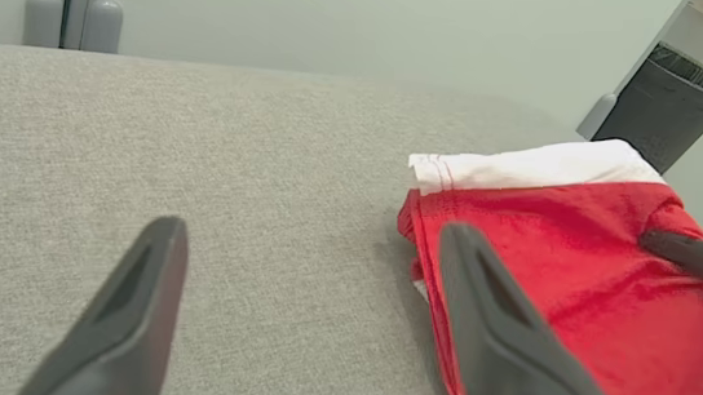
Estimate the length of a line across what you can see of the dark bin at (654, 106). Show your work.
Physical span ≈ 18.5 cm
Edges: (626, 85), (697, 139)
Span in pixels = √((697 − 626)² + (139 − 85)²) = 89 px
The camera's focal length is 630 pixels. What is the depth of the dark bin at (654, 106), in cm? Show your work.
Distance = focal length × physical span ÷ span in pixels = 630 × 18.5 ÷ 89 = 131.0 cm
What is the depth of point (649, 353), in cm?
29.3
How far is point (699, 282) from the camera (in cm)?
31.2
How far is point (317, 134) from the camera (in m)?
0.430
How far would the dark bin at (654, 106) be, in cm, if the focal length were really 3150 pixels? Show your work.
Distance = focal length × physical span ÷ span in pixels = 3150 × 18.5 ÷ 89 = 654.8 cm
